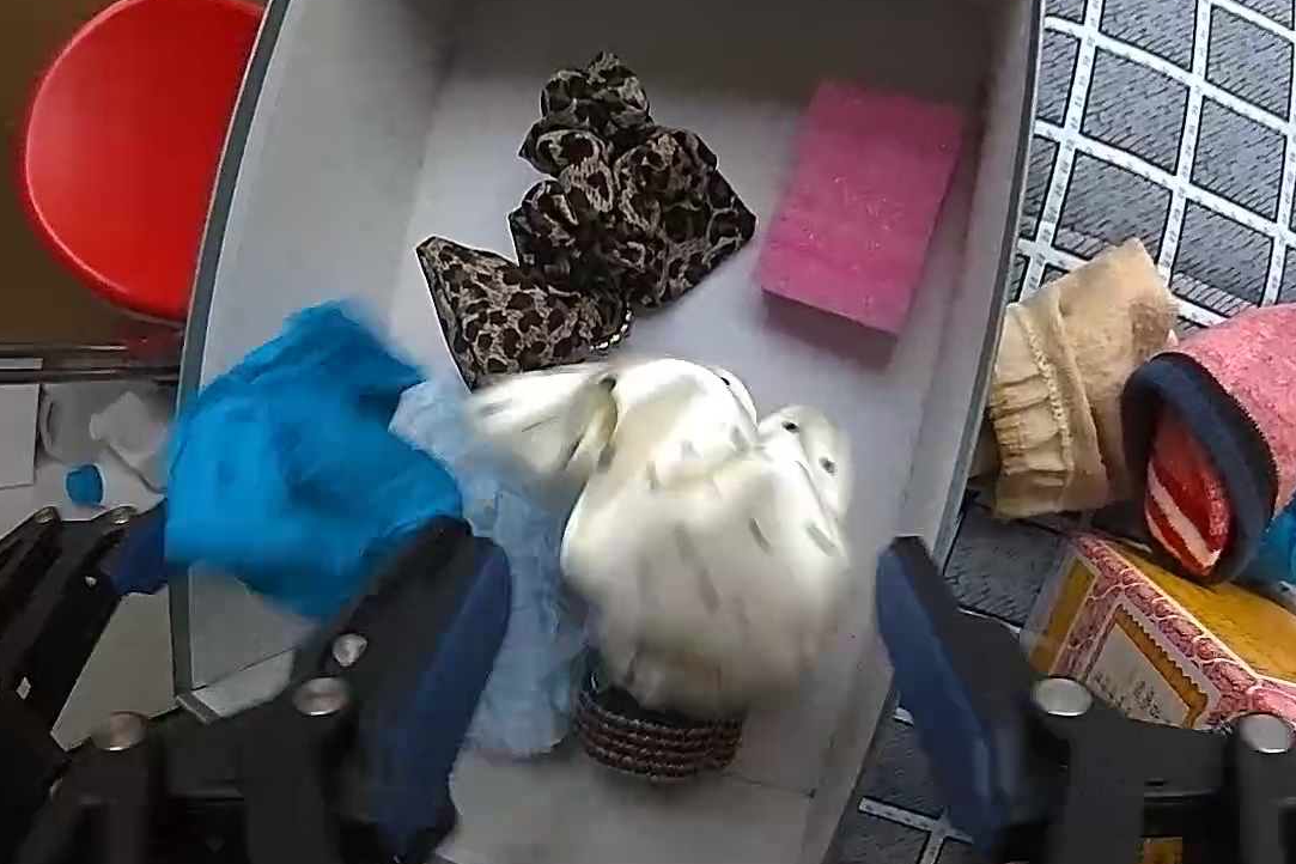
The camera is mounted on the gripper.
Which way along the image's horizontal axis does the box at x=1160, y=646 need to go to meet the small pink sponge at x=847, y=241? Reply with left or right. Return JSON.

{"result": "left"}

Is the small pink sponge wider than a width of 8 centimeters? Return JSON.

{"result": false}

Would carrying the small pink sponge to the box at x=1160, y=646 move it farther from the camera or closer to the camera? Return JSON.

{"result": "closer"}

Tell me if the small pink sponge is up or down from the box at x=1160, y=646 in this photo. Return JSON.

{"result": "up"}

